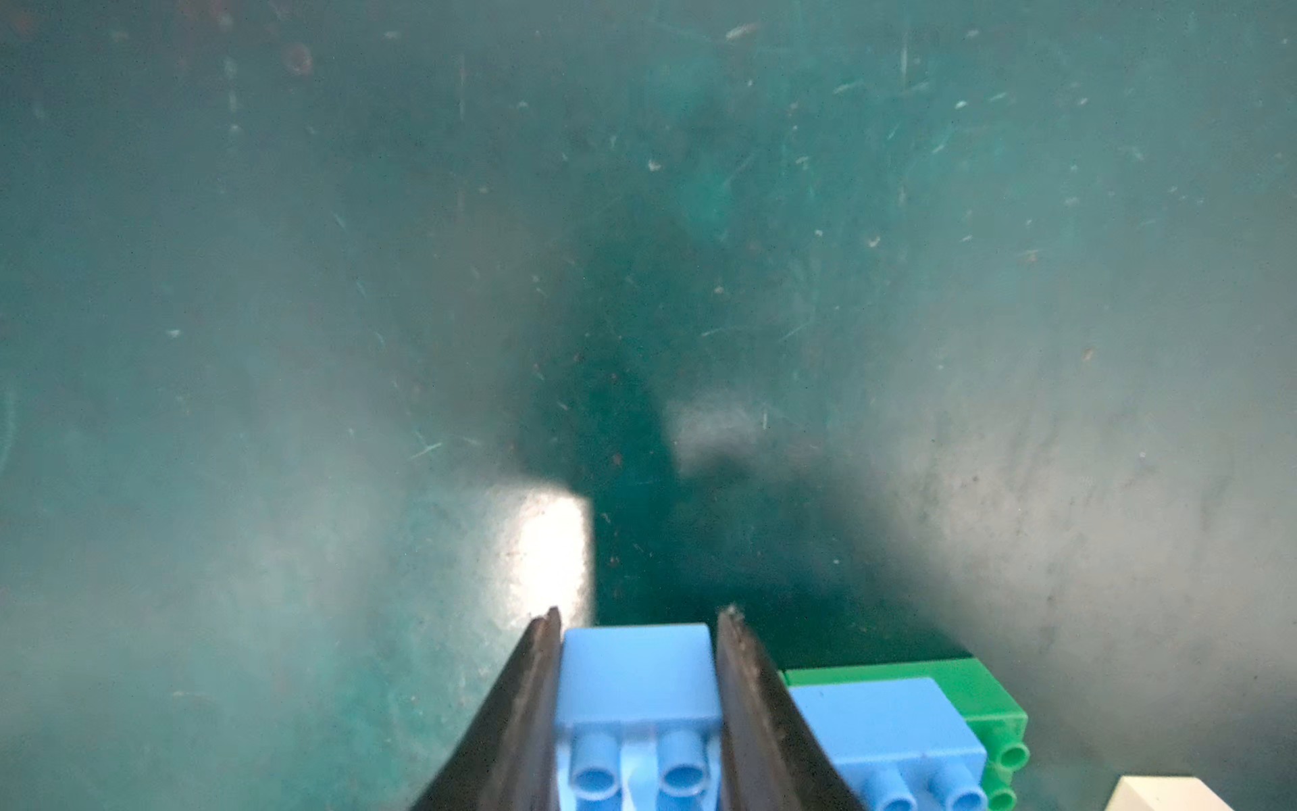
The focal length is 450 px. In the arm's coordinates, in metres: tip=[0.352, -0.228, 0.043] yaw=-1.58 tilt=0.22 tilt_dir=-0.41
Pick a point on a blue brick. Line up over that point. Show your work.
Blue brick: at (637, 716)
Spot straight below the gripper: (644, 651)
Gap right in the image ≈ -0.002 m
Gap up in the image ≈ 0.001 m
Image right, in the arm's axes = (cos(yaw), sin(yaw)) = (cos(-1.58), sin(-1.58)) = (-0.009, -1.000)
Image up, in the arm's axes = (-sin(yaw), cos(yaw)) = (1.000, -0.009)
Move = gap right * image right + gap up * image up = -0.002 * (-0.009, -1.000) + 0.001 * (1.000, -0.009) = (0.001, 0.002) m
New position = tip + move = (0.352, -0.228) + (0.001, 0.002) = (0.353, -0.226) m
Length of the move = sqrt(0.001^2 + 0.002^2) = 0.002 m
Lined up before moving (within 0.02 m)? 0.002 < 0.02, so yes
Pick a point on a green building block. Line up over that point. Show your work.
Green building block: at (983, 702)
Spot straight below the gripper: (644, 651)
Gap right in the image ≈ 0.097 m
Gap up in the image ≈ -0.038 m
Image right, in the arm's axes = (cos(yaw), sin(yaw)) = (cos(-1.58), sin(-1.58)) = (-0.009, -1.000)
Image up, in the arm's axes = (-sin(yaw), cos(yaw)) = (1.000, -0.009)
Move = gap right * image right + gap up * image up = 0.097 * (-0.009, -1.000) + (-0.038) * (1.000, -0.009) = (-0.039, -0.097) m
New position = tip + move = (0.352, -0.228) + (-0.039, -0.097) = (0.313, -0.325) m
Length of the move = sqrt((-0.039)^2 + (-0.097)^2) = 0.105 m
Lined up before moving (within 0.02 m)? 0.105 >= 0.02, so no
